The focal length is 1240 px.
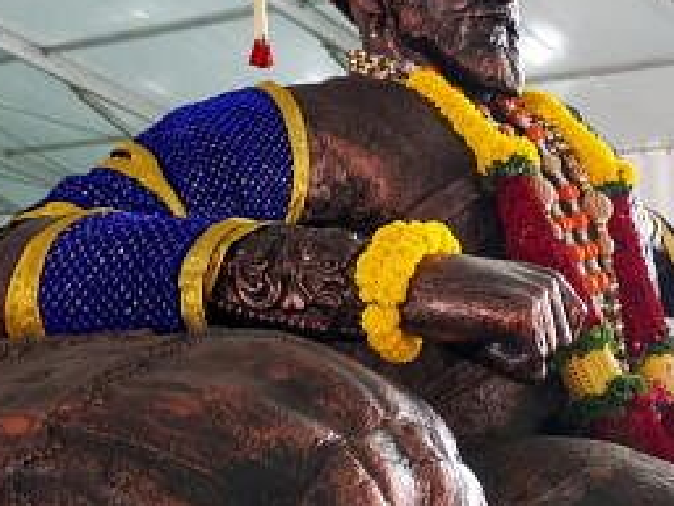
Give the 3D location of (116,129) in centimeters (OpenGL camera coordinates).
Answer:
(-174, 98, -1028)

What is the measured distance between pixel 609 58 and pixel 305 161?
243 inches

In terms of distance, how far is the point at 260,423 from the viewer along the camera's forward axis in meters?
0.93

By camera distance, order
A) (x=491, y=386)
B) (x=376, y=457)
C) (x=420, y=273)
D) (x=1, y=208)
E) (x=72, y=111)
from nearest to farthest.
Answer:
(x=376, y=457), (x=420, y=273), (x=491, y=386), (x=72, y=111), (x=1, y=208)

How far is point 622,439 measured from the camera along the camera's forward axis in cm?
151

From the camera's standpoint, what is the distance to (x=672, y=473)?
131 cm

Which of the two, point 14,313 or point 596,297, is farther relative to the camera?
point 596,297

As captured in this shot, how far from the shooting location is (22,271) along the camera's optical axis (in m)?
1.32

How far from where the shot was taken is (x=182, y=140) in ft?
5.23

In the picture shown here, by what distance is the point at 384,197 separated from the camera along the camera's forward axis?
161 cm

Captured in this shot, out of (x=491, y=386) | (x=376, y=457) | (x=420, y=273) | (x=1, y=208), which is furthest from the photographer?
(x=1, y=208)

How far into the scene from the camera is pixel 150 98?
32.1ft

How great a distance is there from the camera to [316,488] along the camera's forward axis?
890 mm

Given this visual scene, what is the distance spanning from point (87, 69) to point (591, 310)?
850 cm

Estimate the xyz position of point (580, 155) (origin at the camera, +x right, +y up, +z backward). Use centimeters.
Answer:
(37, 15, -185)

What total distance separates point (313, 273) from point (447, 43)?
68 centimetres

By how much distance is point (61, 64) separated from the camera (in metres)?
9.62

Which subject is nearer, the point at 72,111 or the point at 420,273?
the point at 420,273

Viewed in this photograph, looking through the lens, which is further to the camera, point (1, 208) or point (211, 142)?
point (1, 208)

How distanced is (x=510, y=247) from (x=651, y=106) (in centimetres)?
660

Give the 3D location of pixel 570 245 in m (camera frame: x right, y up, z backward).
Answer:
(0.30, 0.01, -1.59)

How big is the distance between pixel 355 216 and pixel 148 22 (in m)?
7.22

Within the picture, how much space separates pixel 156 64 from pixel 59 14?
2.42ft
